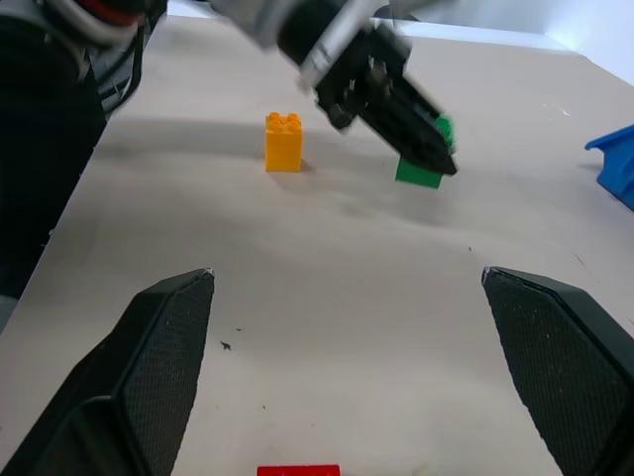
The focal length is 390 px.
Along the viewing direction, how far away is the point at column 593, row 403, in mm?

about 64mm

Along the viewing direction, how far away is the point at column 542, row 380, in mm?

about 78mm

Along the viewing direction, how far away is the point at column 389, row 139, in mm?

about 285mm

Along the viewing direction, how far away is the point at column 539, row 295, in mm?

about 79mm

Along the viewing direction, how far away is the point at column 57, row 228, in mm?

about 257mm

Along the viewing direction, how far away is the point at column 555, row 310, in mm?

about 74mm

